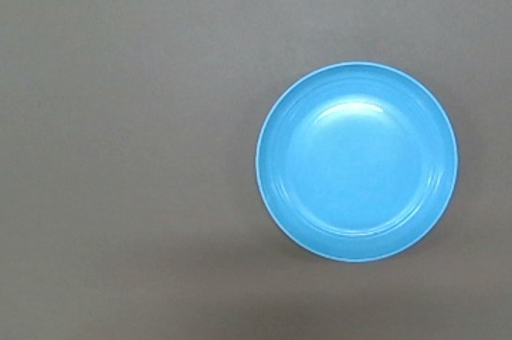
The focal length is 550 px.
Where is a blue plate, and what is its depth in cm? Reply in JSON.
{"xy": [355, 148], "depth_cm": 55.5}
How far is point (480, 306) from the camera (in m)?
0.583
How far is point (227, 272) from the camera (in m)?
0.582
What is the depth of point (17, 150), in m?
0.569
